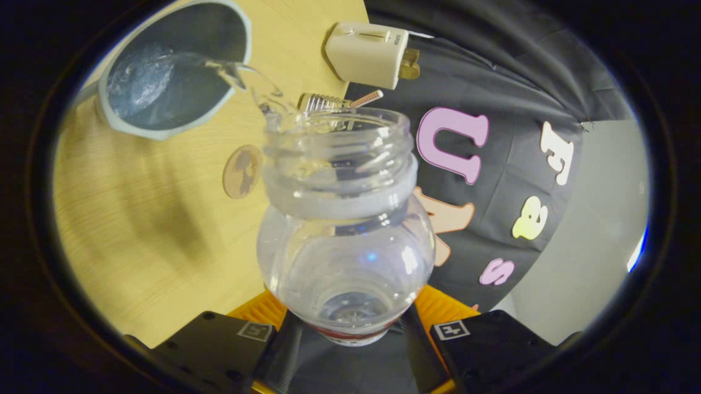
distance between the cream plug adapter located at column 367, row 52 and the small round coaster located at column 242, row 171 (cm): 35.8
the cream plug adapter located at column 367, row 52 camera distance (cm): 31.2
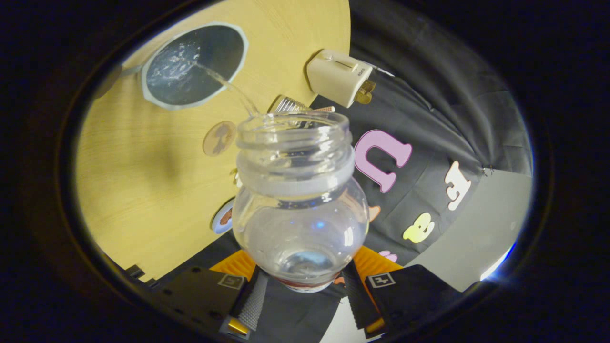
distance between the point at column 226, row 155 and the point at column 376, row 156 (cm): 71.3
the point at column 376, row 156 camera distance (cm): 78.1
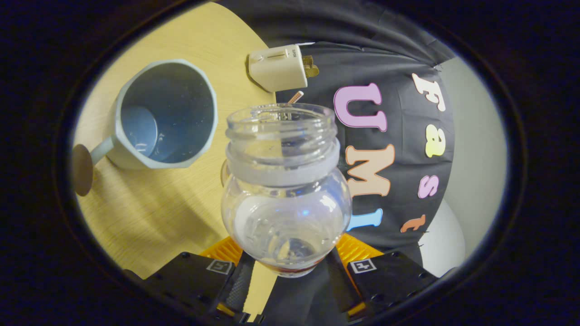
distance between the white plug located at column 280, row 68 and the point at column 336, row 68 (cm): 57.8
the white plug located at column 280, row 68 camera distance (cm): 33.7
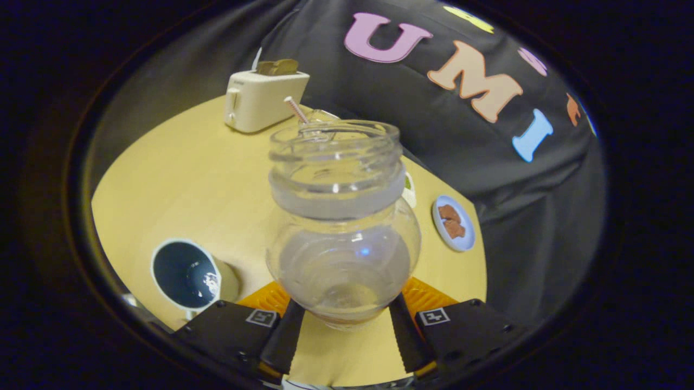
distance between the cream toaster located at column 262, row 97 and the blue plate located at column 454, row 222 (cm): 63.8
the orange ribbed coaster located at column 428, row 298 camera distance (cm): 9.0
